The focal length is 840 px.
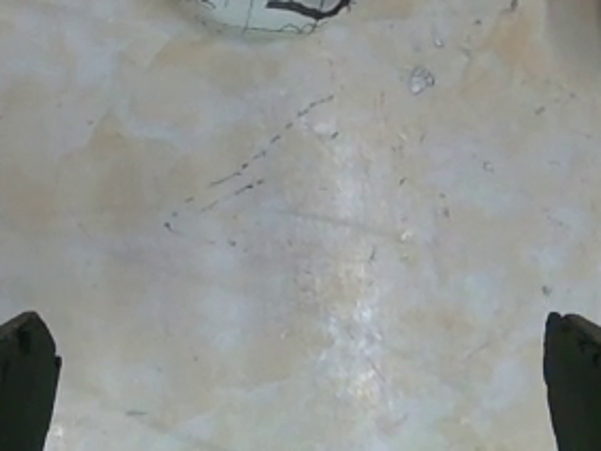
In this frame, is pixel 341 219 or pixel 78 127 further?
pixel 341 219

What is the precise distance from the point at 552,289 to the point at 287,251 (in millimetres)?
103

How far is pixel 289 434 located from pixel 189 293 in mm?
59

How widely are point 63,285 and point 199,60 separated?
0.08 metres

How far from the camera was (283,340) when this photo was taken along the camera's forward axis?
0.892 ft

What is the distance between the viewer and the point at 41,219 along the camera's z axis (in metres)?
0.24

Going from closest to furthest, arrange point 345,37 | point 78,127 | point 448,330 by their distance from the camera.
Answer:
point 78,127 → point 345,37 → point 448,330

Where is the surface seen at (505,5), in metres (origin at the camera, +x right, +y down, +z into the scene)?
(0.071, -0.076, 0.289)

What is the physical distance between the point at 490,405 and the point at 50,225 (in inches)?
6.49

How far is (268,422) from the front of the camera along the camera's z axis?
0.27 m

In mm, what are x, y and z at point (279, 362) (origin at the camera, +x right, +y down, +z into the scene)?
(-7, 44, 272)

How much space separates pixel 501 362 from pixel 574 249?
5.0 centimetres

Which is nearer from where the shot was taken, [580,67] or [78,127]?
[78,127]

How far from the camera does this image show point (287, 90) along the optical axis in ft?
0.87

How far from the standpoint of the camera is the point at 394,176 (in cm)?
28.0

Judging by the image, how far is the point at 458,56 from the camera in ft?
0.93

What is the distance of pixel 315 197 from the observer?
0.890 feet

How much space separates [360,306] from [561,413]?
141 millimetres

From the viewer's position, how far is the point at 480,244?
29.3 cm

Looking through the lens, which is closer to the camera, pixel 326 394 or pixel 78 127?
pixel 78 127

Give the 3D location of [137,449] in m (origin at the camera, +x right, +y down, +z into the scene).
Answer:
(-0.051, 0.070, 0.259)

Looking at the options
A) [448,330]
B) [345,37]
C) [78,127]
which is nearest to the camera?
[78,127]

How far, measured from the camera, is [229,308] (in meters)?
0.27
